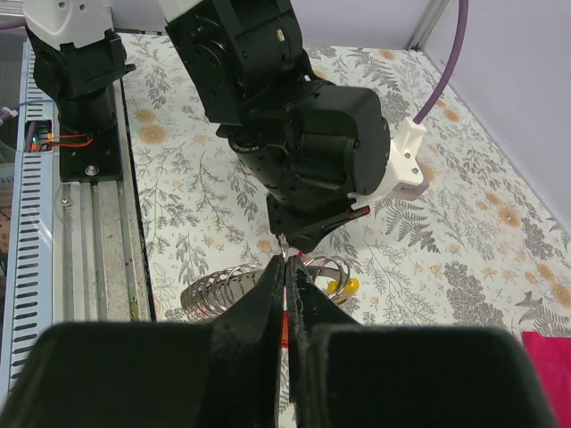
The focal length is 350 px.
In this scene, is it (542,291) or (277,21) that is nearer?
(277,21)

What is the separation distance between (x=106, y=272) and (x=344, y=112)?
12.38 inches

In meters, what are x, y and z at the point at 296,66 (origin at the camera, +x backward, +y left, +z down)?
(-0.254, -0.006, -0.111)

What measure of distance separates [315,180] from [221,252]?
0.218m

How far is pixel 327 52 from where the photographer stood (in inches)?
29.60

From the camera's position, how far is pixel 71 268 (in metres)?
0.373

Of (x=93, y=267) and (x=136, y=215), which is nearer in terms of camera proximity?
(x=93, y=267)

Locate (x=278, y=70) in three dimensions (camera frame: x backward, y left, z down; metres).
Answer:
(-0.240, 0.007, -0.101)

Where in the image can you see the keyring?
(223, 287)

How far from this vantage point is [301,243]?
1.347 feet

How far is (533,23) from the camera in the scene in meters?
0.659

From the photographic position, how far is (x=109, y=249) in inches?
15.58

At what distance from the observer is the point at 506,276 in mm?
530

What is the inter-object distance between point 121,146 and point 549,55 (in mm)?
762

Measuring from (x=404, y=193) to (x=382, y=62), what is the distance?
1.876 ft

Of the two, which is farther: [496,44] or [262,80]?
[496,44]

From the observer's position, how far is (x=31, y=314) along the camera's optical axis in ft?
1.118

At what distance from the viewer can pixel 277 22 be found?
0.230m
